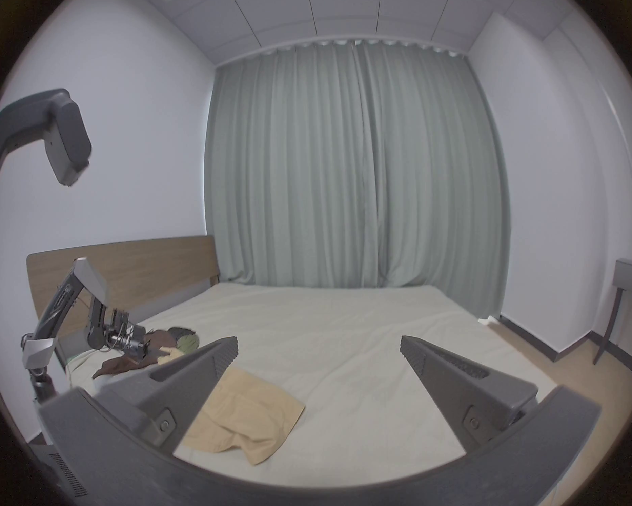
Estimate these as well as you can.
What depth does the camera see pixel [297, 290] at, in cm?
142.4 cm

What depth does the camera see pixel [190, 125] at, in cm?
120.0 cm

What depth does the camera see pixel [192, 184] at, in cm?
135.7 cm

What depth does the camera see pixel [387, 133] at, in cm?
118.5 cm

